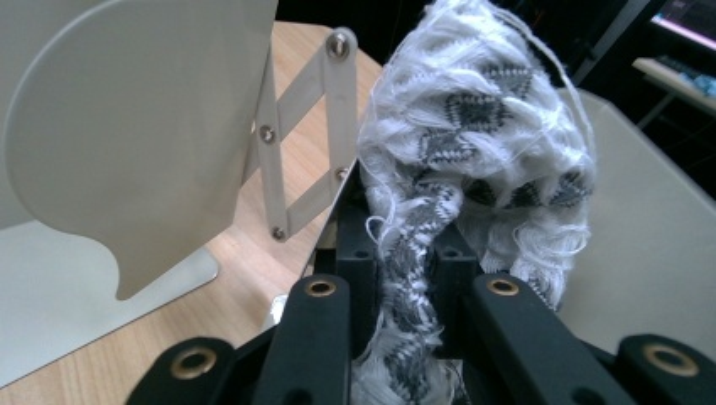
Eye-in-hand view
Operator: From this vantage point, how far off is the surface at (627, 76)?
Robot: 1.573 m.
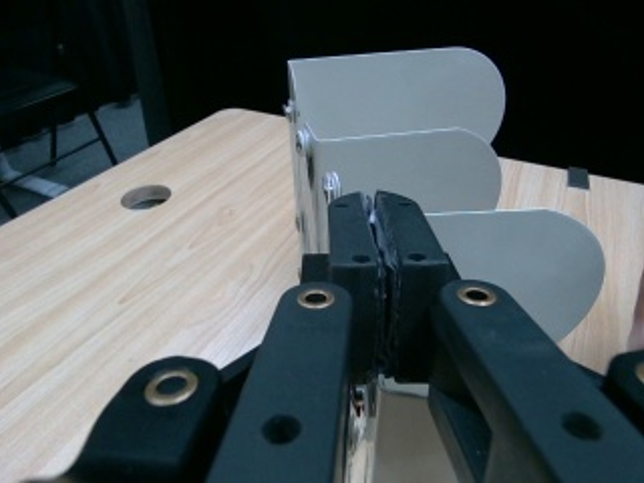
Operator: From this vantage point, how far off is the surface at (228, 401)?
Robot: 0.065 m.
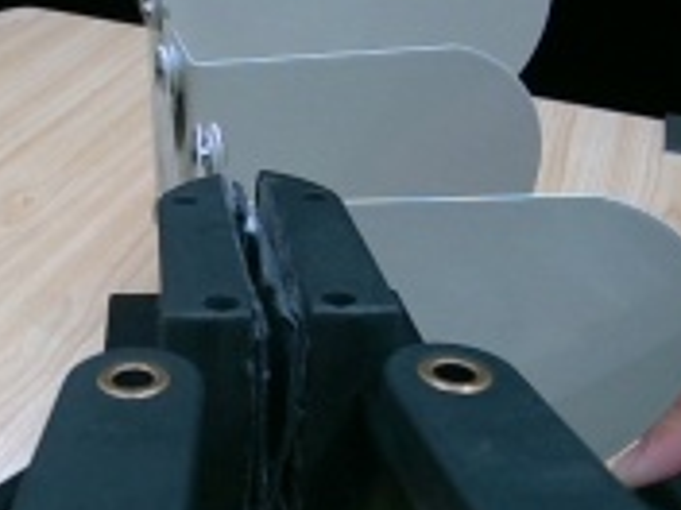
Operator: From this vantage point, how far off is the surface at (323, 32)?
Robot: 0.262 m.
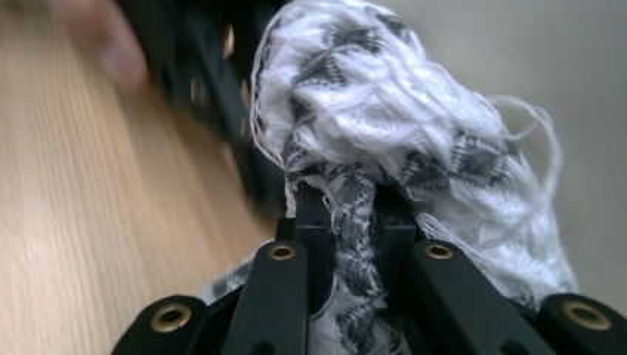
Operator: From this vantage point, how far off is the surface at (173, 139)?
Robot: 0.167 m.
